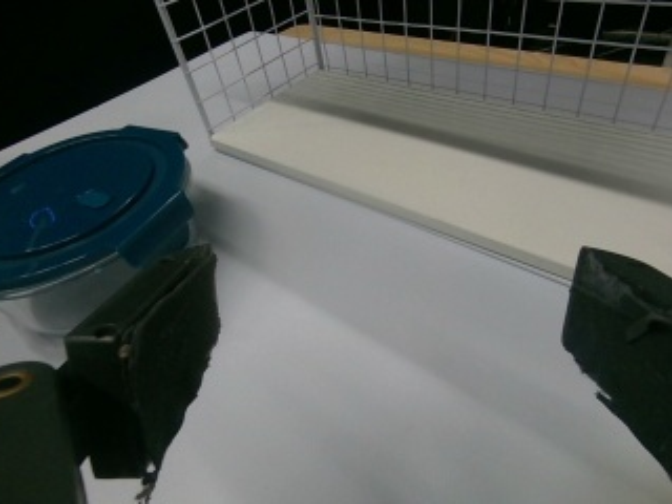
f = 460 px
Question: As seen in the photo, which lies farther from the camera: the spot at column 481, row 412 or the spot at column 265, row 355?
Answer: the spot at column 265, row 355

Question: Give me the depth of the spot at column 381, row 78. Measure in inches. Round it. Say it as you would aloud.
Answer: seventeen inches

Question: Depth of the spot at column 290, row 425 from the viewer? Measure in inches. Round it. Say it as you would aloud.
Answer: eight inches

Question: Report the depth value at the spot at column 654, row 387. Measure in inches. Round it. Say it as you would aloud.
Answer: three inches

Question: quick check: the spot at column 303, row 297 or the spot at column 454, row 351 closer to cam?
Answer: the spot at column 454, row 351

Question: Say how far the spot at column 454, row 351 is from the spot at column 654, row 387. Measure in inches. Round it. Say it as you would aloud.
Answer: six inches

